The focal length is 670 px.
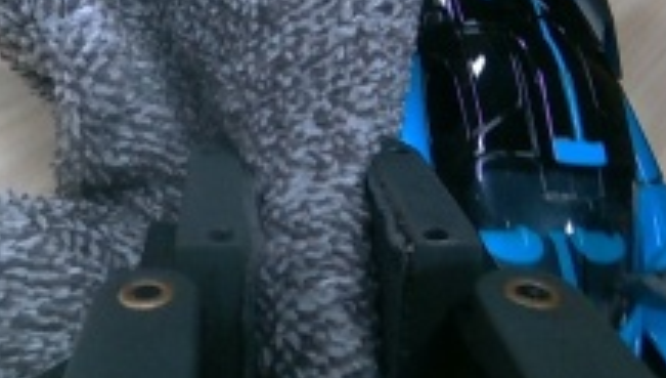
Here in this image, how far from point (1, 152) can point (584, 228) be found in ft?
0.357

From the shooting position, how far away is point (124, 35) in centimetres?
8.2

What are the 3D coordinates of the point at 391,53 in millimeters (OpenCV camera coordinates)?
(7, -17, 83)

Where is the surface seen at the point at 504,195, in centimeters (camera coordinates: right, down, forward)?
(3.0, 0.1, 12.6)

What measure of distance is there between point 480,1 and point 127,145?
0.087 metres

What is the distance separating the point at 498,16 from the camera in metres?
0.140

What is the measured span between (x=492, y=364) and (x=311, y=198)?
0.026 meters

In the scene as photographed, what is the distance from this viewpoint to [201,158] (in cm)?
8.0

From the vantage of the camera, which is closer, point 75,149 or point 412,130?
point 75,149

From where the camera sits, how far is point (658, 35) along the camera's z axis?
21.2cm

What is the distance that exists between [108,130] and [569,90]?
0.304ft

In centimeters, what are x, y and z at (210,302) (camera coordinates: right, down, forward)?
(-1.2, 1.1, 6.6)

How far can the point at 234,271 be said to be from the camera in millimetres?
65

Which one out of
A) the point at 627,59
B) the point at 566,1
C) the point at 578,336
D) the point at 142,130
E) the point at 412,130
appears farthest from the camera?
the point at 627,59

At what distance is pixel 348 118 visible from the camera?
79 millimetres

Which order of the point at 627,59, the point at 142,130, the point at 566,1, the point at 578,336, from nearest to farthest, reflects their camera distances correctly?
1. the point at 578,336
2. the point at 142,130
3. the point at 566,1
4. the point at 627,59

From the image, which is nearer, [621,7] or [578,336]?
[578,336]

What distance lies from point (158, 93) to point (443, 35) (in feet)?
0.233

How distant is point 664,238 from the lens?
0.462ft

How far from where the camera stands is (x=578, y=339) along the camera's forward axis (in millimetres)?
59

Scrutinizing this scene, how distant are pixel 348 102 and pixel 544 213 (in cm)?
6.3

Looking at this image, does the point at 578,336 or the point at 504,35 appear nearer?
the point at 578,336

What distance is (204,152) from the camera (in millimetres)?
82
